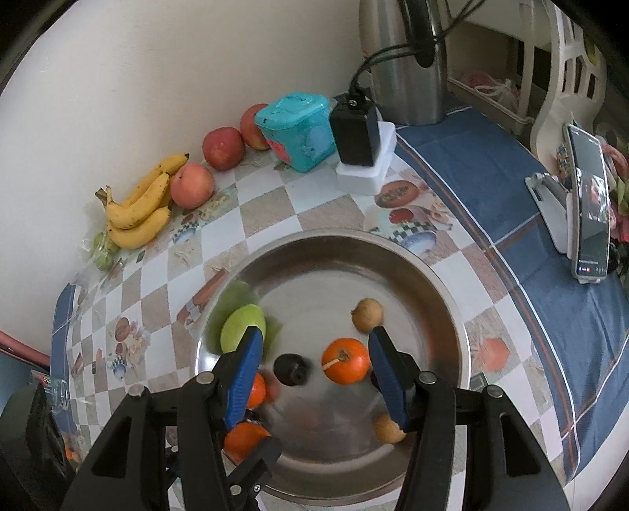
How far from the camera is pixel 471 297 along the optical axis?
182 millimetres

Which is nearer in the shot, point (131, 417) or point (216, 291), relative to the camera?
point (131, 417)

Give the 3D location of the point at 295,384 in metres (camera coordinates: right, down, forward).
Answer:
(-0.015, 0.096, 0.185)

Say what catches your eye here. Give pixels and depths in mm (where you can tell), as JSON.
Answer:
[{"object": "stemmed tangerine", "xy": [346, 362], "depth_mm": 164}, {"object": "stand", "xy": [552, 215]}, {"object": "plate", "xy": [452, 315], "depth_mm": 154}]

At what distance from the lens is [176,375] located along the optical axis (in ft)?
0.77

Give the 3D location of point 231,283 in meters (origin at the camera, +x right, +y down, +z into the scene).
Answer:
(-0.080, 0.013, 0.225)

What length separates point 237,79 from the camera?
0.31 m

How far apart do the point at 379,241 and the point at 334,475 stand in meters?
0.20

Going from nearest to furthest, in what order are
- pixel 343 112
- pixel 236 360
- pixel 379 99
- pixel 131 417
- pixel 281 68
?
1. pixel 131 417
2. pixel 236 360
3. pixel 343 112
4. pixel 379 99
5. pixel 281 68

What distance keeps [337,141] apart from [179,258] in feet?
0.85

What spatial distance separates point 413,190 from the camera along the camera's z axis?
24.9cm

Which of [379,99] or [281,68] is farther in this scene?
[281,68]

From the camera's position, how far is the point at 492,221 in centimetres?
20.4

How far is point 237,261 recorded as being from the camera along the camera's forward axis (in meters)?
0.27

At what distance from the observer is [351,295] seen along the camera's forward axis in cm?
21.8

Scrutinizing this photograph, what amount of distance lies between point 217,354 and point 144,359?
0.15 m

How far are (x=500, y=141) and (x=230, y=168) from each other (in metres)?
0.45

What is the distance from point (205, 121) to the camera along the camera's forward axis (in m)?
0.36
